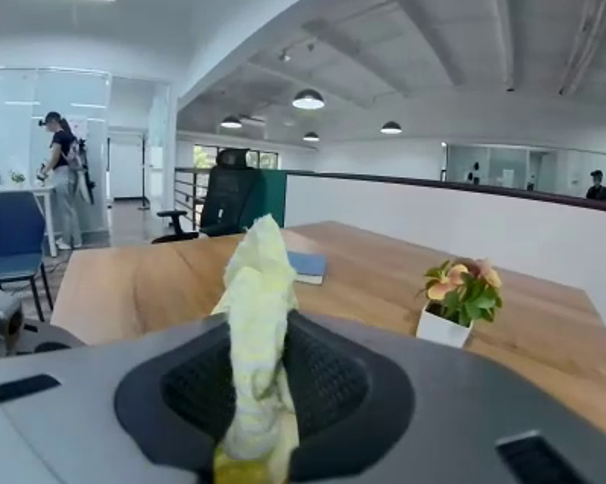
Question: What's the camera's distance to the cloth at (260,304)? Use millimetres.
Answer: 95 mm

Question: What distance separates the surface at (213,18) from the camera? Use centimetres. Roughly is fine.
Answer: 196 cm

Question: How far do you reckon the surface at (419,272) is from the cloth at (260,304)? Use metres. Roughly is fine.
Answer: 0.61 m

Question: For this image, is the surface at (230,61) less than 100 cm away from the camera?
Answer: No

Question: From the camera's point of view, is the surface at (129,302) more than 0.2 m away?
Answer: Yes

